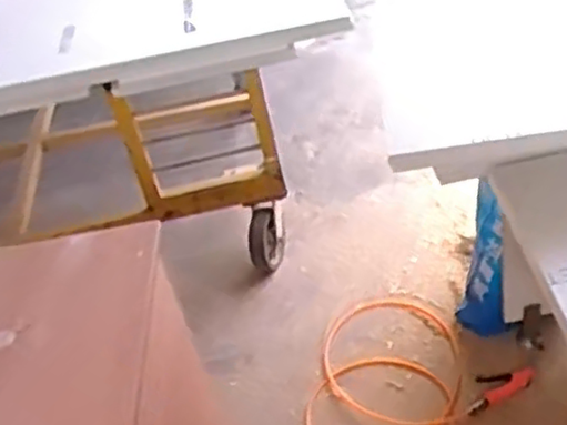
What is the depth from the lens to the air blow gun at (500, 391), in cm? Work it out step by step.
Edges: (467, 410), (534, 377)
Real size across the view ≈ 17.9 cm
Apparent size = sqrt((534 - 467)^2 + (410 - 377)^2) = 75 px
Focal length ≈ 760 px
Depth = focal length * real size / apparent size = 760 * 17.9 / 75 = 181.4 cm
